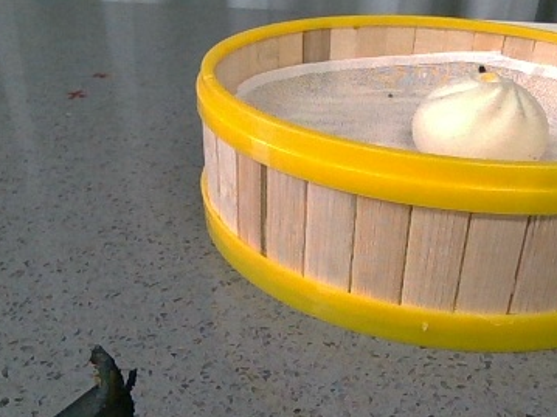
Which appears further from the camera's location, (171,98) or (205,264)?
(171,98)

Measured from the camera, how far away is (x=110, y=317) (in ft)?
0.73

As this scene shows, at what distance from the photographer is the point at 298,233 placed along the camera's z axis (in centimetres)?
21.0

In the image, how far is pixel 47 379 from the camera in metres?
0.19

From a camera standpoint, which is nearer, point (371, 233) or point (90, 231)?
point (371, 233)

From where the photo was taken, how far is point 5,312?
0.23 metres

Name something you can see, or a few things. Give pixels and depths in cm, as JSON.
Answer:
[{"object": "basket", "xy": [461, 251], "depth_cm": 18.6}]

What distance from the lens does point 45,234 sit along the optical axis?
0.27 metres

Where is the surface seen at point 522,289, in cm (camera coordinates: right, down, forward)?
(7.8, 2.6, 19.1)

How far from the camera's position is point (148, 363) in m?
0.20

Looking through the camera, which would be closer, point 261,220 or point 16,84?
point 261,220

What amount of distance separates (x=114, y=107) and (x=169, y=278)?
209 mm

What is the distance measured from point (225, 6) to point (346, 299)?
0.63 metres

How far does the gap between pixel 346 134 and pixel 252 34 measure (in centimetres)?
7.0

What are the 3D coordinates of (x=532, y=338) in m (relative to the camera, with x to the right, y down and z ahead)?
(0.086, 0.044, 0.199)

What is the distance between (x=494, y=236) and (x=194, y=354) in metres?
0.10

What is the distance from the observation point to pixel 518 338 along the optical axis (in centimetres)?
19.9

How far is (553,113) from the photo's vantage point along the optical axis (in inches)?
13.17
